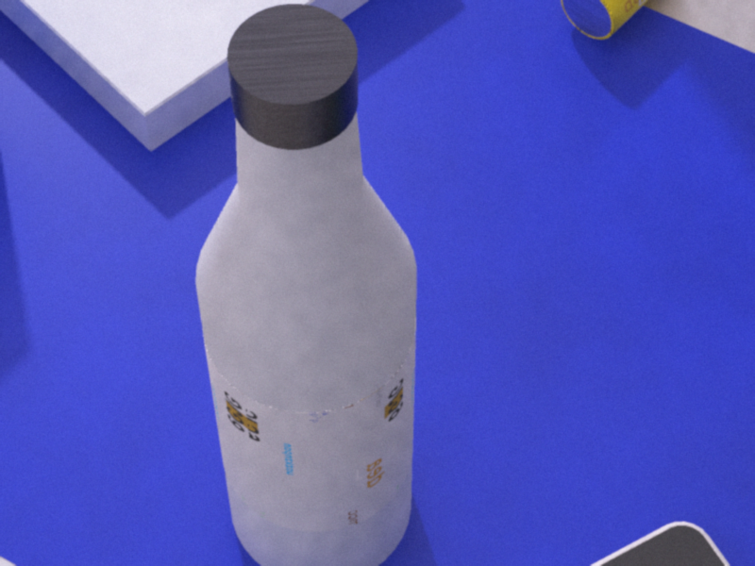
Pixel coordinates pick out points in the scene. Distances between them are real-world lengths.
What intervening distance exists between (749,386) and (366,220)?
0.728 ft

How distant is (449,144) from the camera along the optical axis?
0.71m

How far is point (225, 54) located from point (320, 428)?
22.3 cm

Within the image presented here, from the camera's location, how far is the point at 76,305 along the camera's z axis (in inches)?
26.37

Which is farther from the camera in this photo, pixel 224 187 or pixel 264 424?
pixel 224 187

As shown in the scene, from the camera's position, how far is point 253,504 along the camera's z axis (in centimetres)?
57.7

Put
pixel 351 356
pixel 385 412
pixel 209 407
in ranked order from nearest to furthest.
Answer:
pixel 351 356
pixel 385 412
pixel 209 407

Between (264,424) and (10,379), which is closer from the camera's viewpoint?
(264,424)

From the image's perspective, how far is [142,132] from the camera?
27.58 inches

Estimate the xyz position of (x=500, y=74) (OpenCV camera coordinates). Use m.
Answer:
(0.047, -0.080, 0.726)

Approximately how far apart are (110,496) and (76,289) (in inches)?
3.32

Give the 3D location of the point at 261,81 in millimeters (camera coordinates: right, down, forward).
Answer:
(-26, -46, 429)

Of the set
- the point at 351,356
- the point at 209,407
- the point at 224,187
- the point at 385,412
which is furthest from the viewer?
the point at 224,187

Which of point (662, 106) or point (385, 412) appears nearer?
point (385, 412)

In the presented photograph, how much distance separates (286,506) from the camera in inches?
22.25

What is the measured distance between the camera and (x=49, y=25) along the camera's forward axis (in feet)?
2.33

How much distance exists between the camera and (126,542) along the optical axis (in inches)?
24.39

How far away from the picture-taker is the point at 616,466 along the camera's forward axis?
0.63 m

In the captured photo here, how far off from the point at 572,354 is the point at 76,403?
0.17 m

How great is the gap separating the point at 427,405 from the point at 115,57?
17.9 cm

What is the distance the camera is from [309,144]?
0.44 m

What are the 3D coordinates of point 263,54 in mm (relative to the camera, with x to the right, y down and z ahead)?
(-26, -53, 433)

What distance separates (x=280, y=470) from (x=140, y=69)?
0.693 ft
